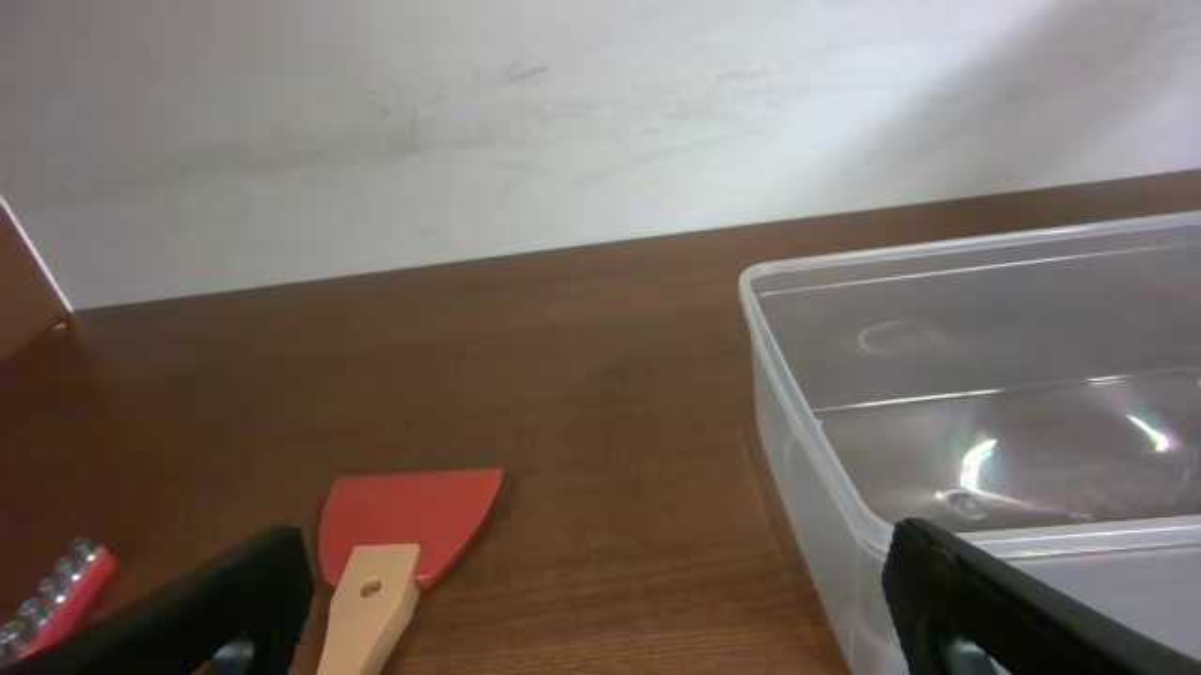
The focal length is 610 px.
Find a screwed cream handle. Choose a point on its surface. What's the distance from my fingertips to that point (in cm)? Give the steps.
Where the fingertips would meet: pixel (596, 555), depth ~ 9.5 cm
Screwed cream handle: pixel (372, 602), depth ~ 26.9 cm
Ahead = object depth - fingertip depth = 26.9 - 9.5 = 17.4 cm
Right of the fingertips ~ -10.2 cm
Down from the fingertips ~ 8.3 cm
Distance = sqrt(ahead**2 + right**2 + down**2) = sqrt(17.4**2 + (-10.2)**2 + 8.3**2) = 21.8 cm
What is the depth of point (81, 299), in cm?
62.8
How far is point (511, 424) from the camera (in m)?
0.390
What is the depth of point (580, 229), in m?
0.611
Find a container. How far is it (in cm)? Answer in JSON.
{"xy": [978, 364], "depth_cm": 35.1}
